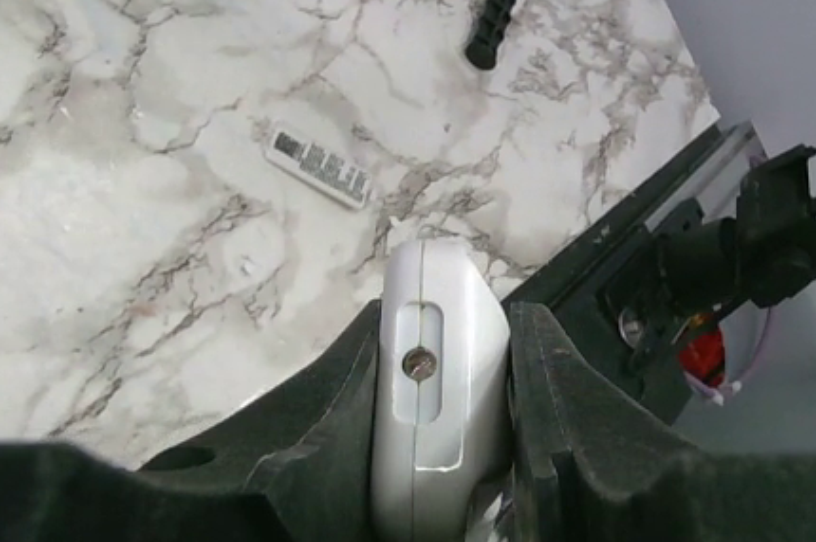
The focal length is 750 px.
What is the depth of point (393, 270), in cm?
11.7
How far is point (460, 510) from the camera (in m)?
0.10
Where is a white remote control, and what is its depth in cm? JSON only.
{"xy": [327, 171], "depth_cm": 37.2}
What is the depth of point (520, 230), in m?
0.48
